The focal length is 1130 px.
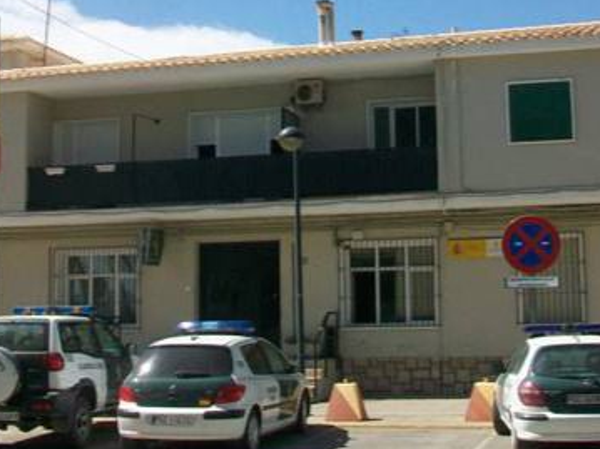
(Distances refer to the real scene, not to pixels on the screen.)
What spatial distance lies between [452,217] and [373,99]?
339 centimetres

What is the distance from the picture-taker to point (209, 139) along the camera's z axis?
2484 centimetres

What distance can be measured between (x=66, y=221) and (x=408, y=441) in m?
10.6

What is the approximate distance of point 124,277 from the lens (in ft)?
78.9

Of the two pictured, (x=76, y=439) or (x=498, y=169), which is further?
(x=498, y=169)

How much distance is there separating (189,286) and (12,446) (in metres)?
8.18

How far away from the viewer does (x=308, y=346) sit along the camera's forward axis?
2226cm

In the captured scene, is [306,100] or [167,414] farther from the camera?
[306,100]

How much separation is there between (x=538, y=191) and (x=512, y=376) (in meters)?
7.63

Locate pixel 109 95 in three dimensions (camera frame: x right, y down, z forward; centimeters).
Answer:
(-429, -290, 2518)

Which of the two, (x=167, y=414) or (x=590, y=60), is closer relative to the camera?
(x=167, y=414)

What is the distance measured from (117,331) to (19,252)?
326 cm

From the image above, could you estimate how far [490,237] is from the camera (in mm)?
21841

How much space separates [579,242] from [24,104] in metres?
12.0

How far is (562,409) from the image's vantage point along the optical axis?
1321 centimetres

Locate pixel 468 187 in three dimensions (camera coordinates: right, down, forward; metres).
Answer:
(3.17, -0.70, 21.68)

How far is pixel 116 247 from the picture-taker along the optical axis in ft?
78.9

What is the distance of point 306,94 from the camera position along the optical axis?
930 inches

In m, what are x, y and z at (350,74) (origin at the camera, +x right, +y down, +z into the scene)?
(1.03, -3.11, 23.41)

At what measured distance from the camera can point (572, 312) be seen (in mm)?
21577

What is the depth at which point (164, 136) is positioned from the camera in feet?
82.0
